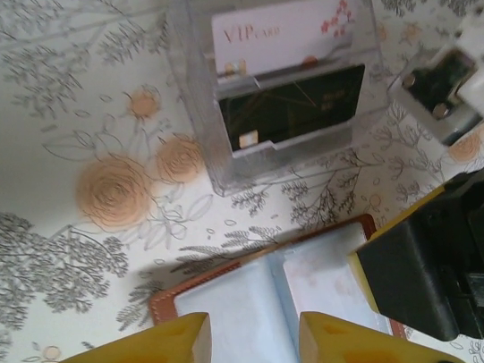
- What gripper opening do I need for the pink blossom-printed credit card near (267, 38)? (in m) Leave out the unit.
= 0.033
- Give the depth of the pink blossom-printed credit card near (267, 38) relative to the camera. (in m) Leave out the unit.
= 0.177
